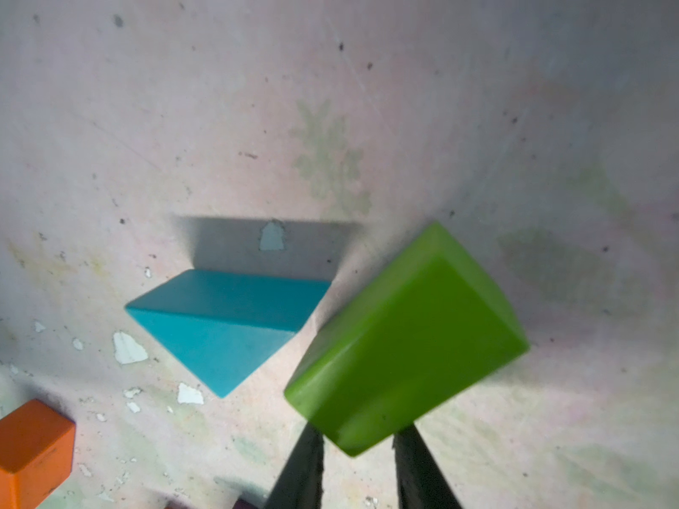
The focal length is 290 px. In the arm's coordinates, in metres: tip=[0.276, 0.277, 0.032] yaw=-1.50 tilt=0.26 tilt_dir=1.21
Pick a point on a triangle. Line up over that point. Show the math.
Triangle: at (224, 326)
Spot straight below the gripper: (352, 423)
Error right in the picture ≈ -0.035 m
Error up in the picture ≈ 0.037 m
Picture right, in the arm's axes = (cos(yaw), sin(yaw)) = (cos(-1.50), sin(-1.50)) = (0.071, -0.997)
Picture up, in the arm's axes = (-sin(yaw), cos(yaw)) = (0.997, 0.071)
Move = error right * picture right + error up * picture up = -0.035 * (0.071, -0.997) + 0.037 * (0.997, 0.071) = (0.034, 0.038) m
Target = tip + move = (0.276, 0.277) + (0.034, 0.038) = (0.310, 0.315) m
Distance to move = sqrt(0.034^2 + 0.038^2) = 0.051 m
Already lined up (within 0.02 m)? 0.051 >= 0.02, so no
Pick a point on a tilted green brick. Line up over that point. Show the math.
Tilted green brick: at (409, 339)
Spot straight below the gripper: (352, 423)
Error right in the picture ≈ 0.016 m
Error up in the picture ≈ 0.041 m
Picture right, in the arm's axes = (cos(yaw), sin(yaw)) = (cos(-1.50), sin(-1.50)) = (0.071, -0.997)
Picture up, in the arm's axes = (-sin(yaw), cos(yaw)) = (0.997, 0.071)
Move = error right * picture right + error up * picture up = 0.016 * (0.071, -0.997) + 0.041 * (0.997, 0.071) = (0.042, -0.013) m
Target = tip + move = (0.276, 0.277) + (0.042, -0.013) = (0.318, 0.264) m
Distance to move = sqrt(0.042^2 + (-0.013)^2) = 0.044 m
Already lined up (within 0.02 m)? 0.044 >= 0.02, so no
